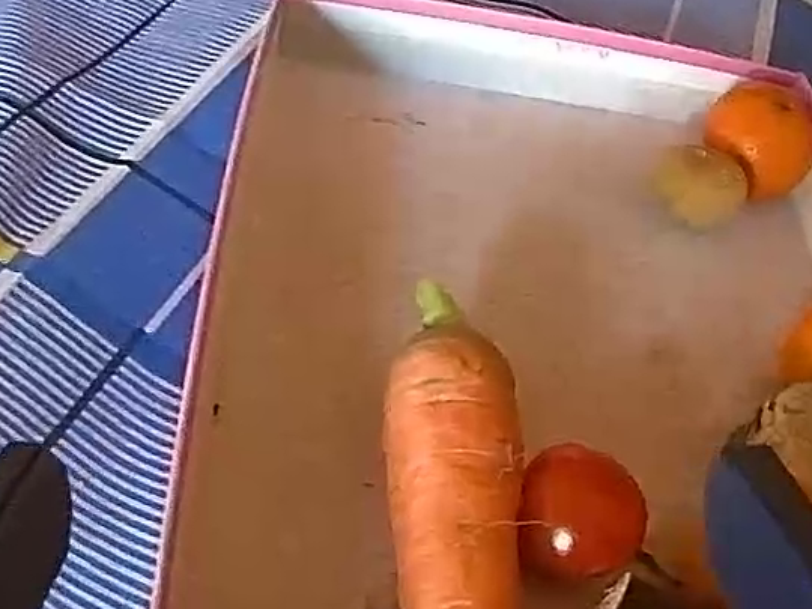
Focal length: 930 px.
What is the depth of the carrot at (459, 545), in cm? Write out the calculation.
True span ≈ 2.4 cm
Endpoints: (395, 551), (517, 540)
Span in pixels = √((517 - 395)² + (551 - 540)²) = 122 px
Depth = focal length × true span / span in pixels = 930 × 2.4 / 122 = 18.3 cm
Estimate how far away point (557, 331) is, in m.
0.24
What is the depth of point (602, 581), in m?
0.19
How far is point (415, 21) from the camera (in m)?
0.30
